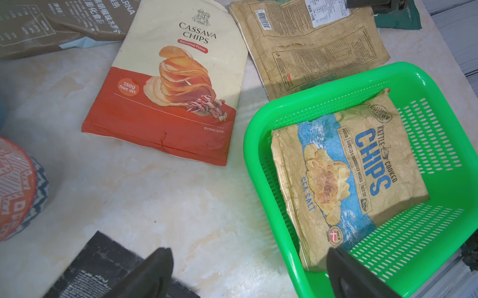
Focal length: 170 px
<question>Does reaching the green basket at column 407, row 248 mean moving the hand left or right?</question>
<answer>right</answer>
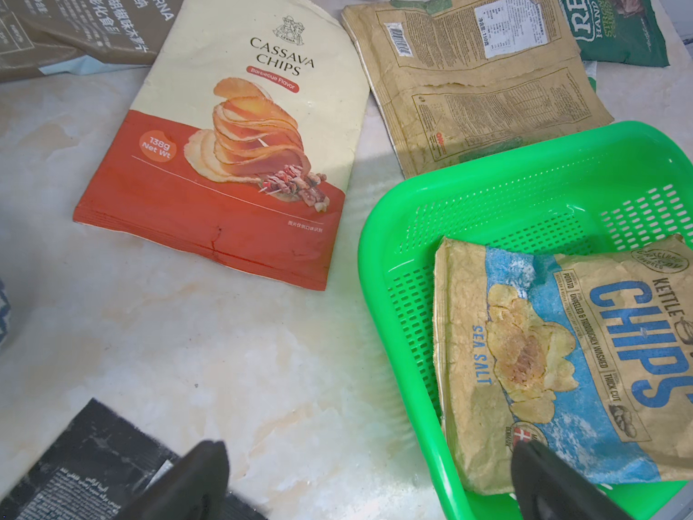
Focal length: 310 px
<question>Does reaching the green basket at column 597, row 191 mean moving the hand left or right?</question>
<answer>right</answer>
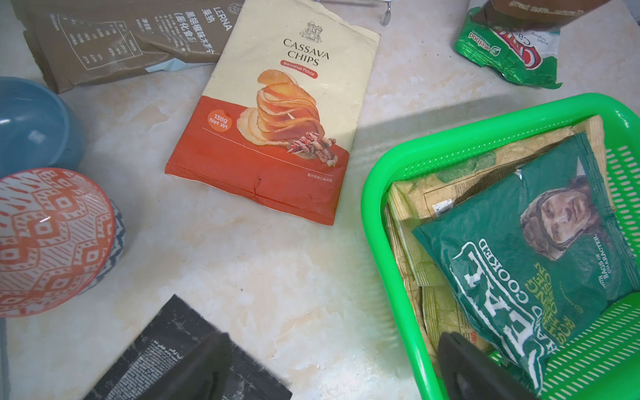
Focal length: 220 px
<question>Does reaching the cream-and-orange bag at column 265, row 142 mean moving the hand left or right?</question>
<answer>left</answer>
